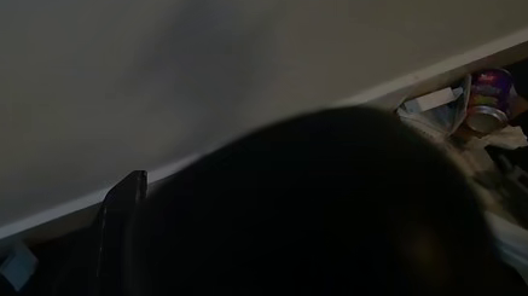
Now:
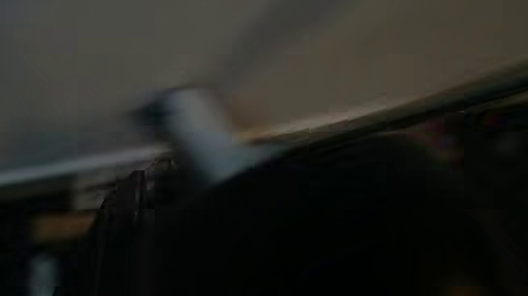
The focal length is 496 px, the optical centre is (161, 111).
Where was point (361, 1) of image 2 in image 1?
out of view
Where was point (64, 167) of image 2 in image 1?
[99, 198]
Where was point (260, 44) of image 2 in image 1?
[255, 38]
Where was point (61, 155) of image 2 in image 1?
[90, 187]
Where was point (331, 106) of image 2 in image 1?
[364, 87]
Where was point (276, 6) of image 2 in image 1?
out of view
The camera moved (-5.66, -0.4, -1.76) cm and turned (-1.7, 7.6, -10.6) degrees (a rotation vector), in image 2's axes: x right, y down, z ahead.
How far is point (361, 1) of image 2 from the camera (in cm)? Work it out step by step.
Match in image 1: out of view, so can't triangulate
Depth ≈ 44.0 cm
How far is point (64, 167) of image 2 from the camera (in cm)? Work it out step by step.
Match in image 1: (99, 198)
Lens distortion: small
Without the rotation = (99, 198) rotated by (1.7, -7.6, 10.6) degrees = (17, 166)
Parallax in x = 17 − 64 = -47 px
Pixels from centre = 17 − 161 = -144 px
Depth = (focal length × move right − pixels from centre × move ahead) / parallax = (496 × (-5.66) − (-144) × (-1.76)) / (-47) = (-2807.36 − 253.44) / (-47) = -3060.8 / (-47) = 65.1 cm
